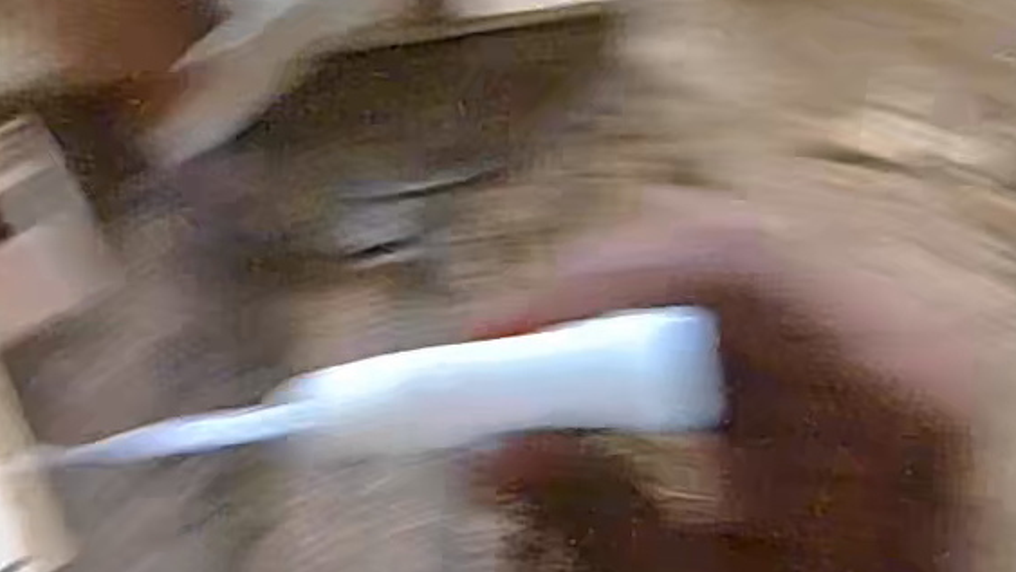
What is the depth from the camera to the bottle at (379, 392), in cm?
17.2
